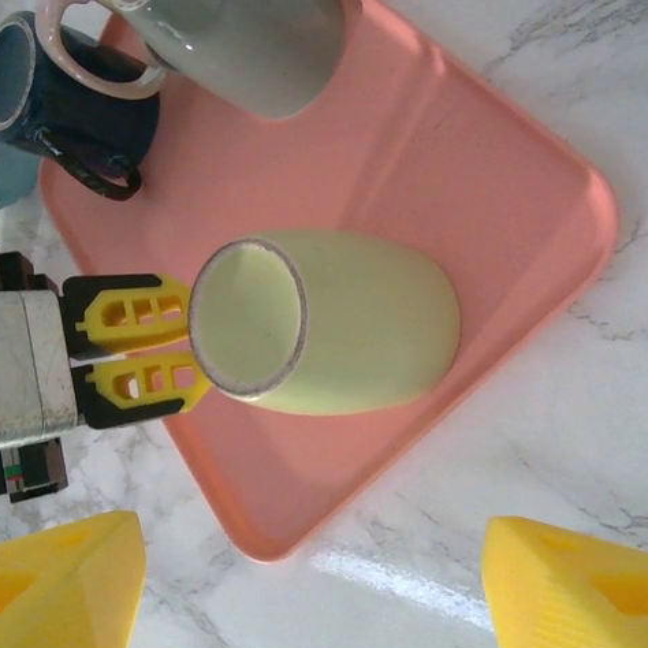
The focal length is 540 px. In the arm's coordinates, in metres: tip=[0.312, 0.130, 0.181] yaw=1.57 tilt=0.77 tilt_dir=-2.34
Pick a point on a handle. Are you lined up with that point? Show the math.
Handle: pixel (136, 89)
Where the gripper would land if lowered vertically: (538, 441)
Gap right in the picture ≈ -0.226 m
Gap up in the picture ≈ 0.209 m
Picture right, in the arm's axes = (cos(yaw), sin(yaw)) = (cos(1.57), sin(1.57)) = (0.001, 1.000)
Picture up, in the arm's axes = (-sin(yaw), cos(yaw)) = (-1.000, 0.001)
Move = gap right × picture right + gap up × picture up = -0.226 × (0.001, 1.000) + 0.209 × (-1.000, 0.001) = (-0.209, -0.226) m
New position = tip + move = (0.312, 0.130) + (-0.209, -0.226) = (0.103, -0.096) m
Distance to move = √((-0.209)² + (-0.226)²) = 0.308 m
Lined up (within 0.02 m)? 0.308 ≥ 0.02, so no
